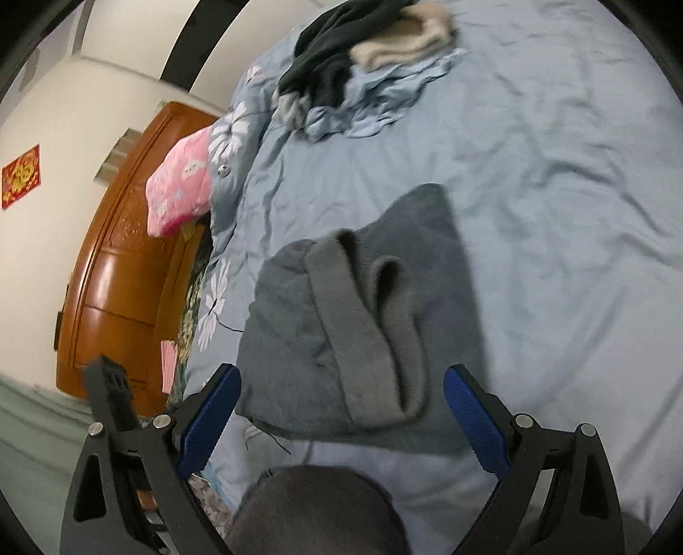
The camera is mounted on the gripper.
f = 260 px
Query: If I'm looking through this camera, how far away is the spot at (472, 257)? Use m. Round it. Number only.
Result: 0.17
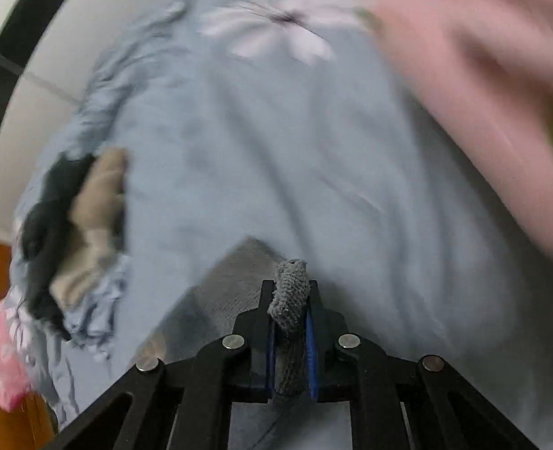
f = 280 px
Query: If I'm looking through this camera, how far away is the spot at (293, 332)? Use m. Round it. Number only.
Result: 0.10
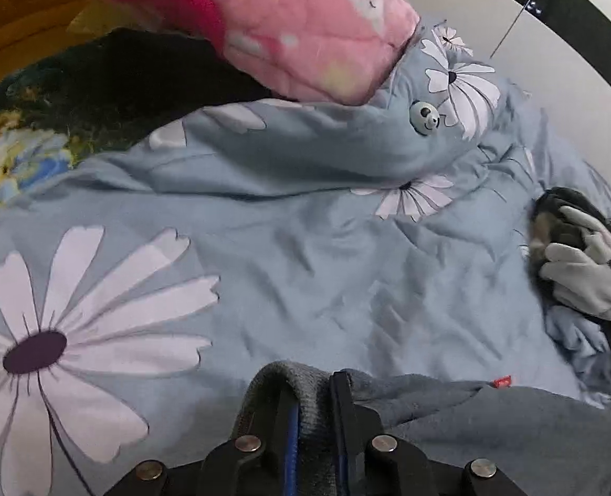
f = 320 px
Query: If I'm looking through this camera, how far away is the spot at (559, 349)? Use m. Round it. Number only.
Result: 0.27
